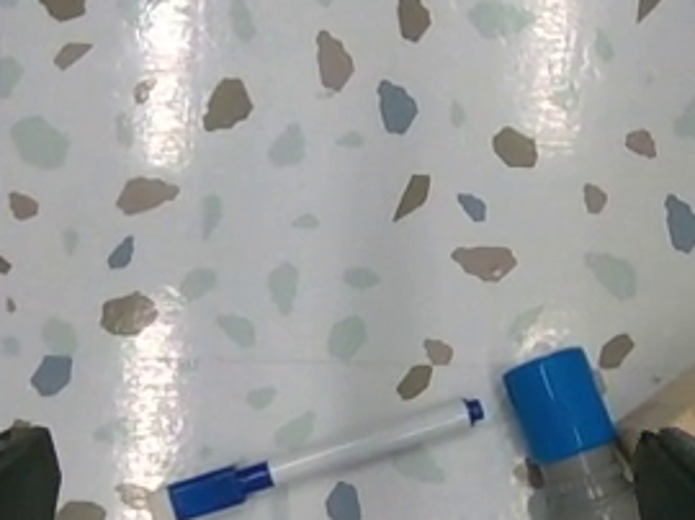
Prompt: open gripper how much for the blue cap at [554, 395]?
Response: 2.6 centimeters

